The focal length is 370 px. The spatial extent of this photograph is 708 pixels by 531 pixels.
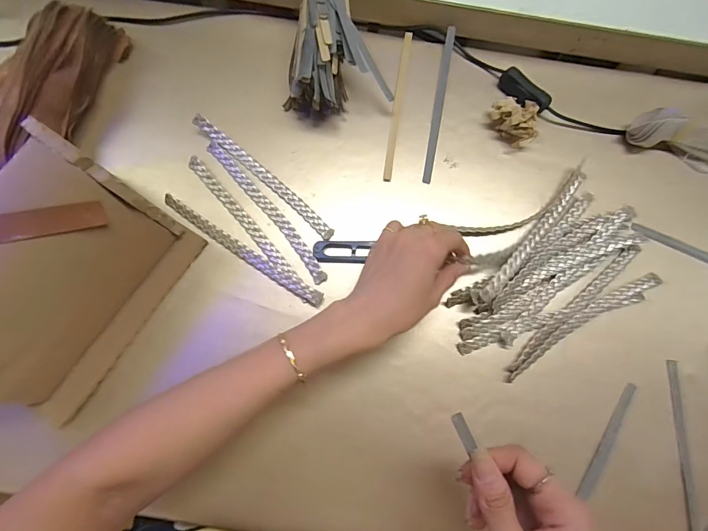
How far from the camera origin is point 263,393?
0.887ft

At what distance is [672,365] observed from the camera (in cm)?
35.7

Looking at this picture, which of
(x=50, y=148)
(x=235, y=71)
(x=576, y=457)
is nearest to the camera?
(x=50, y=148)

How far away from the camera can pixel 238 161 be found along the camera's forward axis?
39.0 cm

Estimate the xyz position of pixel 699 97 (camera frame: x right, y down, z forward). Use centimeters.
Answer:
(38.5, -18.8, 41.2)

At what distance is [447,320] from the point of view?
1.195 ft

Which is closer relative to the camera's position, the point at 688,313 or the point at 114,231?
the point at 114,231

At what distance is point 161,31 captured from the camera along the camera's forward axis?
0.426 meters

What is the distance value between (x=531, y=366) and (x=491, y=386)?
4.3cm

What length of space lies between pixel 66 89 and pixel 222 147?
0.155 m

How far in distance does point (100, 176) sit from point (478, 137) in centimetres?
36.2

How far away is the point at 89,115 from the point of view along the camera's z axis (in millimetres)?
395

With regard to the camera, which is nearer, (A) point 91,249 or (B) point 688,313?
(A) point 91,249

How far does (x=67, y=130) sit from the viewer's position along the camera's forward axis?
1.225ft

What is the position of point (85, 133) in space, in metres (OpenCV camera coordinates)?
(-0.285, -0.141, 0.392)

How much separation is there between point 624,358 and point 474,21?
1.301 feet

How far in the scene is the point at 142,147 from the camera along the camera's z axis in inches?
15.48

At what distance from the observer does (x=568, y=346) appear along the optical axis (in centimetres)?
35.8

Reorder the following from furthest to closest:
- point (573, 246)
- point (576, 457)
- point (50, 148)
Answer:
point (573, 246)
point (576, 457)
point (50, 148)

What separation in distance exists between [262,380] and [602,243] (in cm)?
34.7

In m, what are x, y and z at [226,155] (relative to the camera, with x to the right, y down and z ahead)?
(-0.134, -0.116, 0.390)

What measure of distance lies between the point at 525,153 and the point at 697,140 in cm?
17.4
